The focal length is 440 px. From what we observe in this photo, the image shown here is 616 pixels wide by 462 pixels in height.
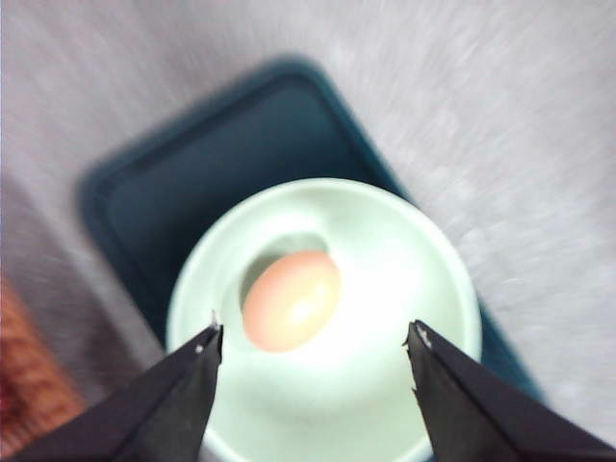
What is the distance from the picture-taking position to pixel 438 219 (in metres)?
0.267

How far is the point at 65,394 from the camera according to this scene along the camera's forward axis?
184 mm

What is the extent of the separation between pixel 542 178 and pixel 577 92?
0.063 metres

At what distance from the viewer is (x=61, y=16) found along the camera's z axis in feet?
0.876

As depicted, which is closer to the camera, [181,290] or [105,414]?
[105,414]

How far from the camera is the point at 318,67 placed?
26.8 cm

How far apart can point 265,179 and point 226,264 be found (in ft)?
0.221

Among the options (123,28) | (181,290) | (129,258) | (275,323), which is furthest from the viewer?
(123,28)

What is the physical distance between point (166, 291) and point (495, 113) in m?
0.228

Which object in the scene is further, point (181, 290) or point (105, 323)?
point (105, 323)

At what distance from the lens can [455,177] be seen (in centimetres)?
27.2

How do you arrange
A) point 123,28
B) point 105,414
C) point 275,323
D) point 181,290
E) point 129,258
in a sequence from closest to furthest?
point 105,414
point 181,290
point 275,323
point 129,258
point 123,28

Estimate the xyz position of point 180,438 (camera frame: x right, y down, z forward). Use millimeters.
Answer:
(-30, 45, 96)

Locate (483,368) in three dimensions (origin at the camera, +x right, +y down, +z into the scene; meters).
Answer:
(0.037, 0.031, 0.100)

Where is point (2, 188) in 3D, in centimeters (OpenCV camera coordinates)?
(-18.2, -2.4, 25.0)

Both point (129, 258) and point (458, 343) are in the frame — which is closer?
point (458, 343)

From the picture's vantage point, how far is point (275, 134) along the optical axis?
0.869 ft

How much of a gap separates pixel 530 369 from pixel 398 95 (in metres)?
0.183

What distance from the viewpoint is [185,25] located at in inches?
10.71

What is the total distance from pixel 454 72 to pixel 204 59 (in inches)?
6.19

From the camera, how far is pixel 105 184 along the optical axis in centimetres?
25.3

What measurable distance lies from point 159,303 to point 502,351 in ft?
0.652

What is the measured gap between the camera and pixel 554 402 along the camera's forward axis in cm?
25.7
